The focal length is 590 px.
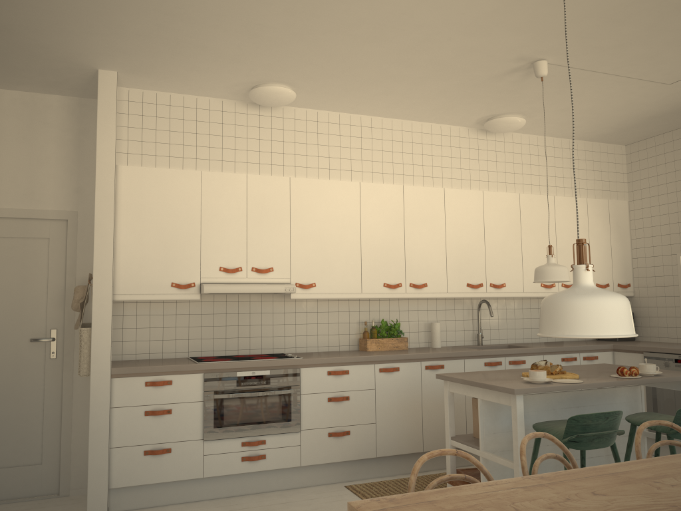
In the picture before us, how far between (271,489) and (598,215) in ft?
13.0

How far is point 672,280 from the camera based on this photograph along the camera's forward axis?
17.9ft

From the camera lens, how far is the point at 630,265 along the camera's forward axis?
5.87 metres

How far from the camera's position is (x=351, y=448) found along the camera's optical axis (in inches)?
172

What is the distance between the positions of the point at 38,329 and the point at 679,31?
463 centimetres

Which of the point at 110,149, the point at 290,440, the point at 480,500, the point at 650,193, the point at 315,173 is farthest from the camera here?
the point at 650,193

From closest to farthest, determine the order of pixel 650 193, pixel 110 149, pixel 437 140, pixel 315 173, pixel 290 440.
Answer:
pixel 110 149 → pixel 290 440 → pixel 315 173 → pixel 437 140 → pixel 650 193

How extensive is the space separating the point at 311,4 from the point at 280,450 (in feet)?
9.62

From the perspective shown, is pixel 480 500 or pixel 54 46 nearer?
pixel 480 500

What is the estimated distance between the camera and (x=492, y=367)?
4.90 metres

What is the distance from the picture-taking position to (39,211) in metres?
4.26

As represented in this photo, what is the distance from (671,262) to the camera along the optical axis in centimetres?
548

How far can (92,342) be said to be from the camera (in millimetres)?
3758

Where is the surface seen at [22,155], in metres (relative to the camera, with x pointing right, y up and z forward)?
(-2.30, 0.69, 4.26)

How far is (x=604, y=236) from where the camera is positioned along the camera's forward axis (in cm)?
578

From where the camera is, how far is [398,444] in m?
4.52

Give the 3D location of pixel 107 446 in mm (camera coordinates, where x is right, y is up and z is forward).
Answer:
(-1475, -1233, 3733)

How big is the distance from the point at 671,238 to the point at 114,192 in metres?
4.85

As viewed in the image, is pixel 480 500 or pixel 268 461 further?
pixel 268 461

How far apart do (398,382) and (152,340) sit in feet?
6.24

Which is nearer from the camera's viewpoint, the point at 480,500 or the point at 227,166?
the point at 480,500

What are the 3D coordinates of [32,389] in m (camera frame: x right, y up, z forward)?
(-2.18, -0.98, 4.18)

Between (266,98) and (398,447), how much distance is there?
2801 millimetres
